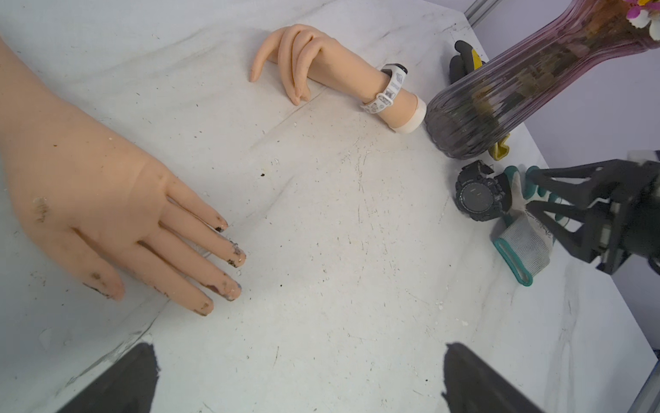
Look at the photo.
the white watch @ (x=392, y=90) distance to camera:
32.9 centimetres
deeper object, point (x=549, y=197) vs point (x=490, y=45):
point (x=490, y=45)
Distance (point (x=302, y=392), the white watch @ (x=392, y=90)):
29.0 centimetres
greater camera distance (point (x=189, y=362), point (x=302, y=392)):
point (x=302, y=392)
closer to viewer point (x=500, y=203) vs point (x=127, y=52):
point (x=127, y=52)
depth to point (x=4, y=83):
16.3 centimetres
